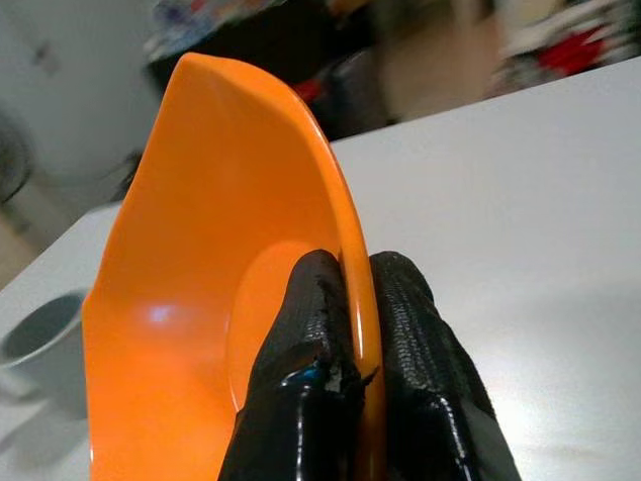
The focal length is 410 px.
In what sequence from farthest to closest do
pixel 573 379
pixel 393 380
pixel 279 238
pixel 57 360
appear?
pixel 57 360 → pixel 573 379 → pixel 279 238 → pixel 393 380

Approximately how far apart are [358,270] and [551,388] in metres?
0.206

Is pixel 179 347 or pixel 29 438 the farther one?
pixel 29 438

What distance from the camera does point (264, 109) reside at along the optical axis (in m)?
0.102

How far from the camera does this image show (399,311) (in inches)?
2.70

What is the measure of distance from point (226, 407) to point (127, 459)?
0.047 meters

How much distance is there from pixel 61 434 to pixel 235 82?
0.347m

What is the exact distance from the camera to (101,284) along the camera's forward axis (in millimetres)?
194

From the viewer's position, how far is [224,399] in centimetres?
17.7

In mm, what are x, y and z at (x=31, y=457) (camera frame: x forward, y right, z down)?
(322, -224, 168)

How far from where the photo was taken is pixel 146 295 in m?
0.197

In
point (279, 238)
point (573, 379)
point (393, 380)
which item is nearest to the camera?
point (393, 380)

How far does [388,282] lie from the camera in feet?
0.247

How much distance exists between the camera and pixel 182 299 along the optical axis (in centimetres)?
19.3

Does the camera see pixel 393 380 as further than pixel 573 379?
No

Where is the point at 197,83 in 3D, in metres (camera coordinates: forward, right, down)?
(0.124, -0.037, -0.047)

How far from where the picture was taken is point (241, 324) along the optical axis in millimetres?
177

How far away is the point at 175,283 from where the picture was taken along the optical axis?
0.192 meters

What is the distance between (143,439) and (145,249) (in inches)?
3.25

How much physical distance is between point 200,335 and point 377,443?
0.472 feet

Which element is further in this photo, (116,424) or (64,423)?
(64,423)

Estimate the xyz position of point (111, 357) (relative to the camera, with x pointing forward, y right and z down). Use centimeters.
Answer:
(19.2, -9.8, 5.5)
